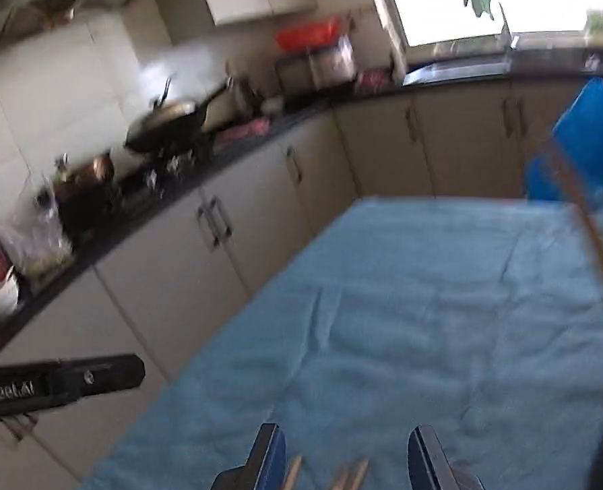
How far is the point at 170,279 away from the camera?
111.4cm

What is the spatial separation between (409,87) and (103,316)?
126.5 cm

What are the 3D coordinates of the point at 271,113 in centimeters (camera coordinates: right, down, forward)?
(-14.2, -59.1, 178.7)

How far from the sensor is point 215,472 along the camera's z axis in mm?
299

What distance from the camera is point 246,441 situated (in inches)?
12.60

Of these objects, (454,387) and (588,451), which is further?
(454,387)

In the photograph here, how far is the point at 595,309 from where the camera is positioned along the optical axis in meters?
0.31

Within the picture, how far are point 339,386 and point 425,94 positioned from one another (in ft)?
4.40

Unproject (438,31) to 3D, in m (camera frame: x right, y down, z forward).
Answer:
(0.648, -1.123, 1.829)

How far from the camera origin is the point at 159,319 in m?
1.08

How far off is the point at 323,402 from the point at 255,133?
1218 mm

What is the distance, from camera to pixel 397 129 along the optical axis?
61.49 inches

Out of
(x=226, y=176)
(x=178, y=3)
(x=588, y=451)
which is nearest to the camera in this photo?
(x=588, y=451)

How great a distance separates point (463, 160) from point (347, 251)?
1.11 meters

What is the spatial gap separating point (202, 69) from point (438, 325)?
183.5 centimetres

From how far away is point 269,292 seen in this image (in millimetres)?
523

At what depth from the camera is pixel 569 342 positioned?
0.29m

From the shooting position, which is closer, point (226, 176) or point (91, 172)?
point (91, 172)

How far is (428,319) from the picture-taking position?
378mm

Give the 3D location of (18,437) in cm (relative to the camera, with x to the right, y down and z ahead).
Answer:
(-69.1, 40.3, 73.3)

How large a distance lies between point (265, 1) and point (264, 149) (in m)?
0.88

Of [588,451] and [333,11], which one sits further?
[333,11]

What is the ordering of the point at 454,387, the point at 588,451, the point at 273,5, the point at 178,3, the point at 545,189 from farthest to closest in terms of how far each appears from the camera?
the point at 273,5 → the point at 178,3 → the point at 545,189 → the point at 454,387 → the point at 588,451
